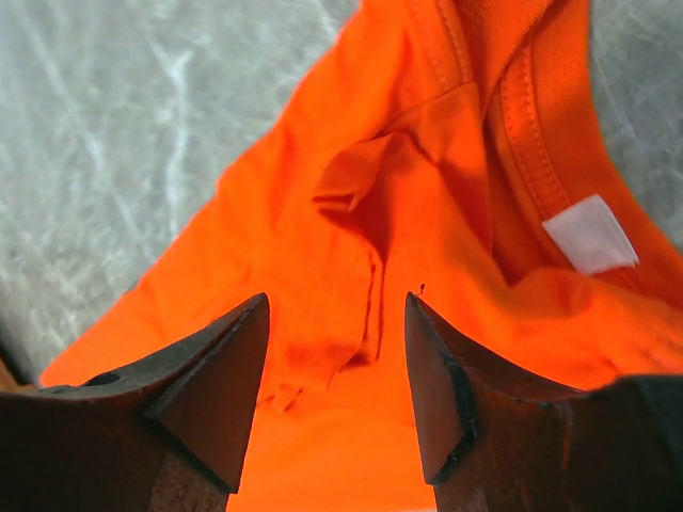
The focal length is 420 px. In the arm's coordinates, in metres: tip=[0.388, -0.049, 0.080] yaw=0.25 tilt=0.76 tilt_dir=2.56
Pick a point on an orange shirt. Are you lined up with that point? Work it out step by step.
Orange shirt: at (440, 133)
Where the gripper would land if lowered straight down: (399, 263)
Error right in the picture: about 0.015 m
Error up in the picture: about 0.057 m
Picture right, in the arm's axes = (cos(yaw), sin(yaw)) = (cos(0.25), sin(0.25)) = (0.969, 0.247)
Picture up, in the arm's axes = (-sin(yaw), cos(yaw)) = (-0.247, 0.969)
Move = error right * picture right + error up * picture up = 0.015 * (0.969, 0.247) + 0.057 * (-0.247, 0.969) = (0.000, 0.059) m
New position = tip + move = (0.388, -0.049) + (0.000, 0.059) = (0.388, 0.010) m
Distance to move = sqrt(0.000^2 + 0.059^2) = 0.059 m
Lined up (within 0.02 m)? 0.059 >= 0.02, so no
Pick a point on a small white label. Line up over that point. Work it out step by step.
Small white label: at (587, 232)
Where the gripper would land if lowered straight down: (399, 263)
Error right in the picture: about 0.071 m
Error up in the picture: about 0.023 m
Picture right, in the arm's axes = (cos(yaw), sin(yaw)) = (cos(0.25), sin(0.25)) = (0.969, 0.247)
Picture up, in the arm's axes = (-sin(yaw), cos(yaw)) = (-0.247, 0.969)
Move = error right * picture right + error up * picture up = 0.071 * (0.969, 0.247) + 0.023 * (-0.247, 0.969) = (0.063, 0.040) m
New position = tip + move = (0.388, -0.049) + (0.063, 0.040) = (0.451, -0.009) m
Distance to move = sqrt(0.063^2 + 0.040^2) = 0.075 m
Lined up to begin with (within 0.02 m)? 0.075 >= 0.02, so no
